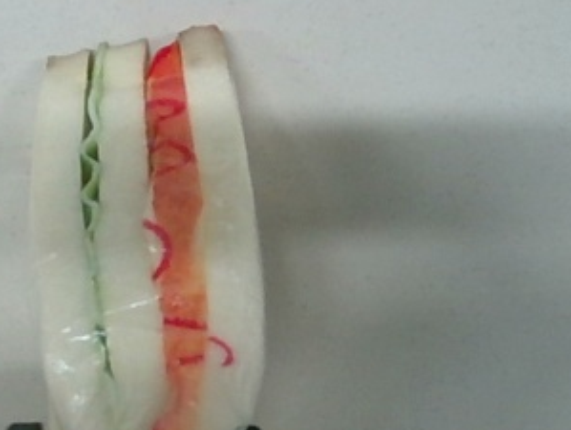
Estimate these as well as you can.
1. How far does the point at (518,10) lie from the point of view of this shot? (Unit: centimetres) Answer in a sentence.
It's roughly 20.3 centimetres from the lens.
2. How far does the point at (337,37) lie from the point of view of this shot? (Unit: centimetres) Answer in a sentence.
It's roughly 20.0 centimetres from the lens.
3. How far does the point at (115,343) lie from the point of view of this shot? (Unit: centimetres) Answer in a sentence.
It's roughly 14.5 centimetres from the lens.
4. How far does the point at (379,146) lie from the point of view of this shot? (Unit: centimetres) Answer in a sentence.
It's roughly 20.9 centimetres from the lens.
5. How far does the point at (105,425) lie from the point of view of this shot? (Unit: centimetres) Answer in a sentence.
It's roughly 14.1 centimetres from the lens.
